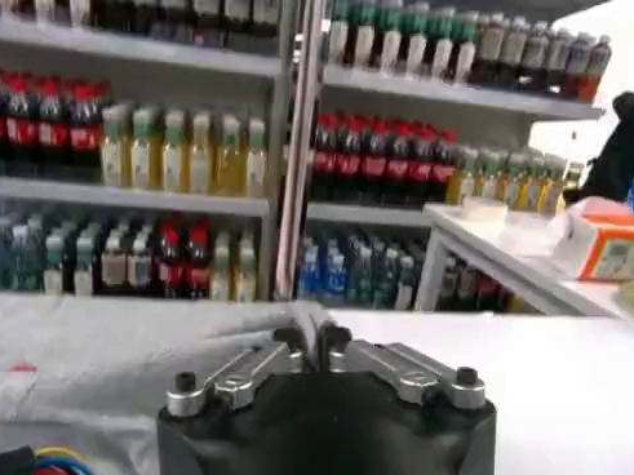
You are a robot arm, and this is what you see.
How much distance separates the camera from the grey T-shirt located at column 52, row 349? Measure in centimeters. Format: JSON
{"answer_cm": 31.6}
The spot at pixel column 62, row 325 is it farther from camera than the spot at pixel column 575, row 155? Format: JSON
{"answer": false}
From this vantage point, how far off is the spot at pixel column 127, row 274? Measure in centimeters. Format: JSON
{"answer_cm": 113.4}
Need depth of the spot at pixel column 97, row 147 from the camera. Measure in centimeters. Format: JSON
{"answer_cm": 105.5}
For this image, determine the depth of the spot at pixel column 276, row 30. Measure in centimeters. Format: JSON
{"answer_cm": 109.3}
